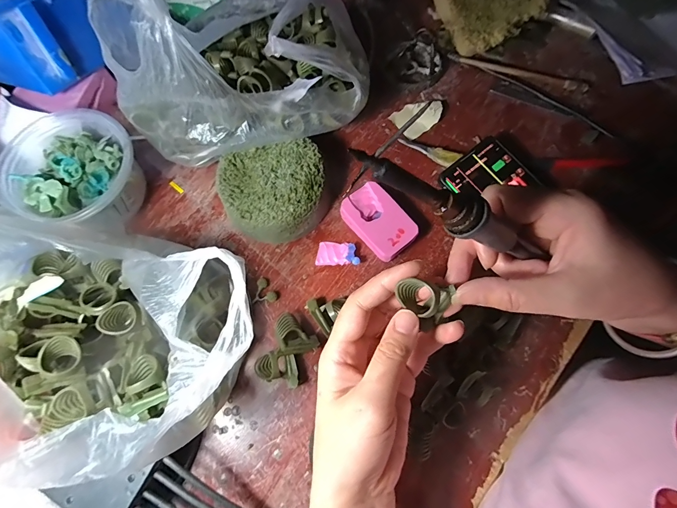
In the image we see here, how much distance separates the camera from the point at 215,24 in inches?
10.76

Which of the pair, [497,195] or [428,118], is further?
[428,118]

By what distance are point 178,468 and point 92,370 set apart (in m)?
0.098

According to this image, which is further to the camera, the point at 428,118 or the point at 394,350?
the point at 428,118

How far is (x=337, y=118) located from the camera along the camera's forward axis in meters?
0.319

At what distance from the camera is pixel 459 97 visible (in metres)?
0.376

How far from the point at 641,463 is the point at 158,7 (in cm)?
36.9

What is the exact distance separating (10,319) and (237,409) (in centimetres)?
18.2

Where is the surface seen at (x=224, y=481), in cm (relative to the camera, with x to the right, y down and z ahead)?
(-9.3, 18.6, 27.4)

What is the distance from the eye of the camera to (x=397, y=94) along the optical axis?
378 mm

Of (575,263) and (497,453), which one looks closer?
(575,263)

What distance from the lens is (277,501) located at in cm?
26.9

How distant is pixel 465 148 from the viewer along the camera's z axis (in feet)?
1.169

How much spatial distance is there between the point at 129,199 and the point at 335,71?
22.5 centimetres

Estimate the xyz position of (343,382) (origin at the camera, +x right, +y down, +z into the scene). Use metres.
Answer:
(0.003, 0.079, 0.205)

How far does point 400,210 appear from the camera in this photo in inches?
12.50

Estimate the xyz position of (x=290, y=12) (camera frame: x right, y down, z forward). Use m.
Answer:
(-0.037, -0.184, 0.256)

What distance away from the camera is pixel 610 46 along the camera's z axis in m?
0.345

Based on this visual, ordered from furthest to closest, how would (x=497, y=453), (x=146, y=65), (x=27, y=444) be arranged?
(x=497, y=453), (x=146, y=65), (x=27, y=444)

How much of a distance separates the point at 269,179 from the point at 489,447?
29.7 centimetres

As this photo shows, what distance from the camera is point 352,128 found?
1.221 feet

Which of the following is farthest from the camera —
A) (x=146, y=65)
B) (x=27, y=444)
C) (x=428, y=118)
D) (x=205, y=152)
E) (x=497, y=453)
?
(x=428, y=118)

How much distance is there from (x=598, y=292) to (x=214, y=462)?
1.000 ft
